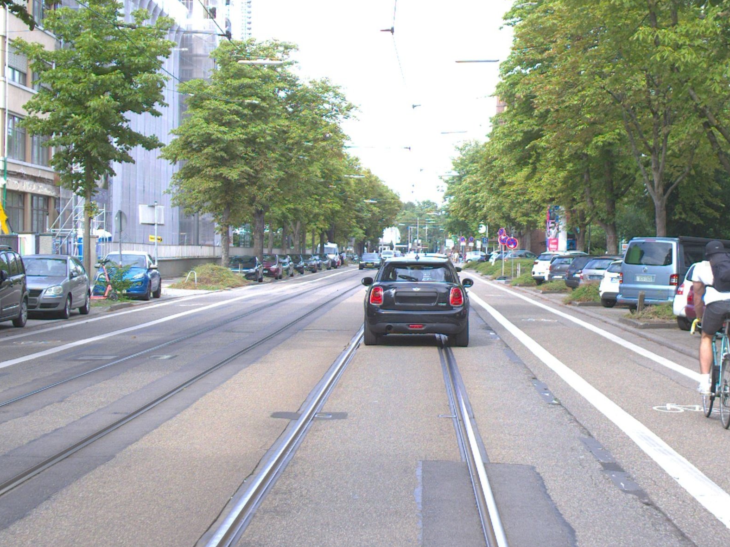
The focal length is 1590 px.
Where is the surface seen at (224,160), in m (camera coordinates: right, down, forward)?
(-6.43, -5.14, 72.48)

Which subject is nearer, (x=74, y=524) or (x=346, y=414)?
(x=74, y=524)

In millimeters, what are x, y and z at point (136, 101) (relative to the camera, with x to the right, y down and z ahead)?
(-6055, -4531, 42210)

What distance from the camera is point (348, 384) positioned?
18035 millimetres

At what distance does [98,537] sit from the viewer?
8392 millimetres

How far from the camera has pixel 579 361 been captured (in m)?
22.7

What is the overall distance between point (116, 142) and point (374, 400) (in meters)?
26.7

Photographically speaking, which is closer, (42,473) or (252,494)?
(252,494)

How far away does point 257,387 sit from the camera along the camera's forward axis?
57.0 feet

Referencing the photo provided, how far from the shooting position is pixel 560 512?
9.49m

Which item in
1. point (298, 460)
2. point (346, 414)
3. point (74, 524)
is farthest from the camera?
point (346, 414)

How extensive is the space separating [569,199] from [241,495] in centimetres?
6849

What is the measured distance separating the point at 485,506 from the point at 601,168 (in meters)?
55.3

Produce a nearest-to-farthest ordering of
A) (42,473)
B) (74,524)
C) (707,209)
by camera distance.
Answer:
(74,524)
(42,473)
(707,209)

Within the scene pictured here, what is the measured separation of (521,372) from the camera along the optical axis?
20247mm

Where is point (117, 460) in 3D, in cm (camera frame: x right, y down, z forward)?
(-180, 135, 1154)

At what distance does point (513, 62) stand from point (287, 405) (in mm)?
50496

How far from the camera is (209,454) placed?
11.8m

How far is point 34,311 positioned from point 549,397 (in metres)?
17.6

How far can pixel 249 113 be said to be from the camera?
239 ft

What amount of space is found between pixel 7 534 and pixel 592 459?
5065mm

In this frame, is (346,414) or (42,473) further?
(346,414)

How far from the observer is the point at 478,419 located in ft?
48.4
